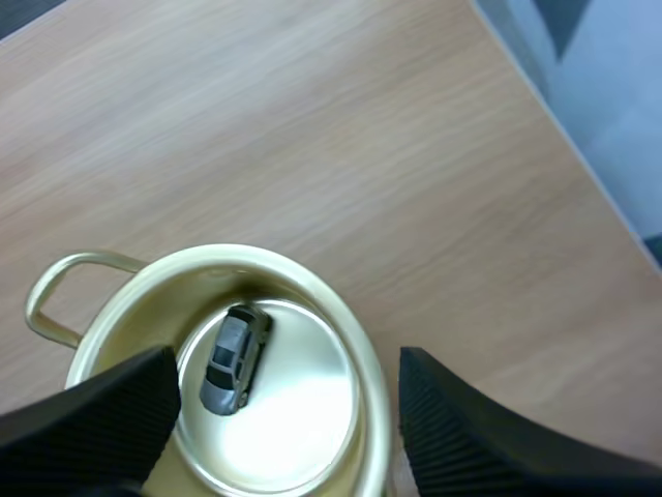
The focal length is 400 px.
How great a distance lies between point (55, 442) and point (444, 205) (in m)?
0.224

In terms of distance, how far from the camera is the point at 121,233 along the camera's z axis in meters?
0.291

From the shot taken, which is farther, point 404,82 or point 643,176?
point 404,82

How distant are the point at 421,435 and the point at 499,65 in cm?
24.3

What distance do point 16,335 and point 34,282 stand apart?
4.2 cm

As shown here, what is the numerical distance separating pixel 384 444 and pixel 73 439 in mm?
136

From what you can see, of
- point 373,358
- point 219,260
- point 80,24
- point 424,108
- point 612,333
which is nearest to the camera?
point 373,358

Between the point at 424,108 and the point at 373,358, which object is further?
the point at 424,108

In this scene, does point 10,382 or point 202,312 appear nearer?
point 202,312

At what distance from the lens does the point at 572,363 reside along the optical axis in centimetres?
22.4

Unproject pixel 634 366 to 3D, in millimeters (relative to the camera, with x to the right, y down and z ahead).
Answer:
(165, 62, 218)

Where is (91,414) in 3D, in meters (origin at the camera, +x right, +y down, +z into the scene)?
(-0.048, 0.032, 0.078)

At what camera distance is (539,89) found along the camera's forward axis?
284 mm

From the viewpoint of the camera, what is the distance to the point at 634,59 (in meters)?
0.199

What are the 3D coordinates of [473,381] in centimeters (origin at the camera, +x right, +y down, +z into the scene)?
(8.1, 7.5, 23.2)

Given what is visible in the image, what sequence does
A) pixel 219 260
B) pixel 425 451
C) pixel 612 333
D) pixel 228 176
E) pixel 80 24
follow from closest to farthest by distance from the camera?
pixel 425 451 → pixel 219 260 → pixel 612 333 → pixel 228 176 → pixel 80 24

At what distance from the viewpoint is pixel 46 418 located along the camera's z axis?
70mm

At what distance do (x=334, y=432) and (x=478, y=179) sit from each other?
0.176 metres

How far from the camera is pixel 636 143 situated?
209 millimetres

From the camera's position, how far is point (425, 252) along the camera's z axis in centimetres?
24.8

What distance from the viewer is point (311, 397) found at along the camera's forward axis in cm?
24.1

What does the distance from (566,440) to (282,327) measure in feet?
0.650

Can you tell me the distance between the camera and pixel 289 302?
0.822 ft
